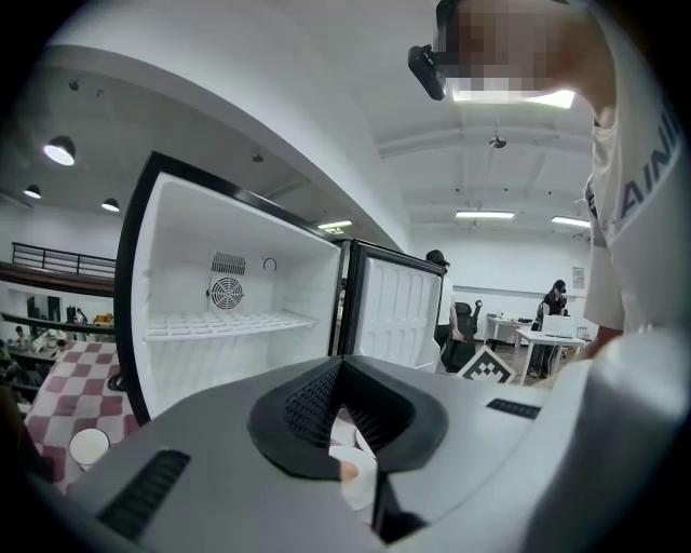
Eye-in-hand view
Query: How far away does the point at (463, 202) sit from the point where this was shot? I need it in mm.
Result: It's 3140 mm away.
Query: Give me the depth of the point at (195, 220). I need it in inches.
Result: 8.6 in, roughly.
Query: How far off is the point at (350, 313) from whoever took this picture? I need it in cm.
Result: Looks like 38.7 cm.
